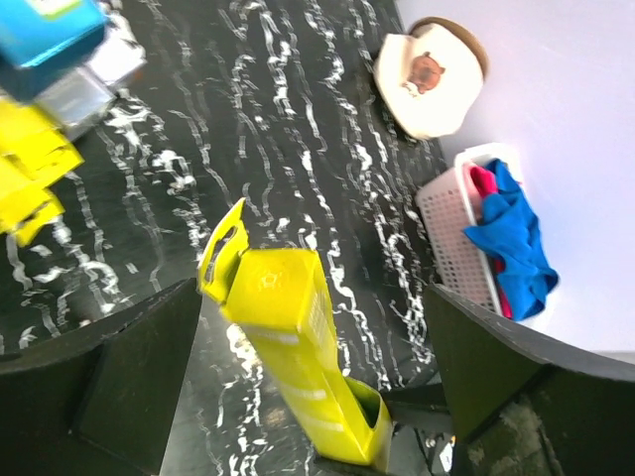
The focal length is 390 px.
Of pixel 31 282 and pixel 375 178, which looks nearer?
pixel 31 282

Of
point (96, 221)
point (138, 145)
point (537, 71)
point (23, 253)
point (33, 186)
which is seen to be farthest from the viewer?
point (537, 71)

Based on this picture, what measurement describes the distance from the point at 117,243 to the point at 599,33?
0.773 metres

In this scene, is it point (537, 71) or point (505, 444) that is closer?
point (505, 444)

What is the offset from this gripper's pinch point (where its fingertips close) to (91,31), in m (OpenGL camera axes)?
(-0.099, 0.113, -0.020)

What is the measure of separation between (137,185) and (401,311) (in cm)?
41.6

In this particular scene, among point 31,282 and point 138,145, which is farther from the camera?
point 138,145

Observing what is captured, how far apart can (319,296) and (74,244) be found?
269mm

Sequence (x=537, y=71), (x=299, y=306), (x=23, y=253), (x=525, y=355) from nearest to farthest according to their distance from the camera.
(x=525, y=355), (x=299, y=306), (x=23, y=253), (x=537, y=71)

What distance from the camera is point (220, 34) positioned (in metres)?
0.460

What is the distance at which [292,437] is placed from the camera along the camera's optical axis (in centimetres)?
43.0

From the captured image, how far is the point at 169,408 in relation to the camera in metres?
0.116

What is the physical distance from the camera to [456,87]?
66.9 cm

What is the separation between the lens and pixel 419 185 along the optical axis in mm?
704

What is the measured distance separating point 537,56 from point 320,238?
0.540 m

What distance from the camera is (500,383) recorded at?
0.088 metres

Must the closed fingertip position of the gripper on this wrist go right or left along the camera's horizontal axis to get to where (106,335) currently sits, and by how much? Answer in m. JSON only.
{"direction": "left", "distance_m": 0.046}

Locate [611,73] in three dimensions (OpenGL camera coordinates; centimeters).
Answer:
(47.8, 27.4, -62.5)

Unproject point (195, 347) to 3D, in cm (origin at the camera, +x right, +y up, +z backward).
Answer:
(-11.9, -10.3, -37.4)

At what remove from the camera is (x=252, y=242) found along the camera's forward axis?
44.0 centimetres

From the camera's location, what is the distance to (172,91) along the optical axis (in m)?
0.405

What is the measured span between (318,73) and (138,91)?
0.280 m

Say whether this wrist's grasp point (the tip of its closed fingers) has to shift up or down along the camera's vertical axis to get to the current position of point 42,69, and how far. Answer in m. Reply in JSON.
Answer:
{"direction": "up", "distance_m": 0.091}

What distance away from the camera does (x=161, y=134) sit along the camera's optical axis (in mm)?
389

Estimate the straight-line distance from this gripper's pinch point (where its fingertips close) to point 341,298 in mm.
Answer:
376

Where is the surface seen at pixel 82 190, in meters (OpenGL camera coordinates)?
(-0.204, 0.044, -0.331)

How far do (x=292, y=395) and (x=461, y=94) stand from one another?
2.181ft
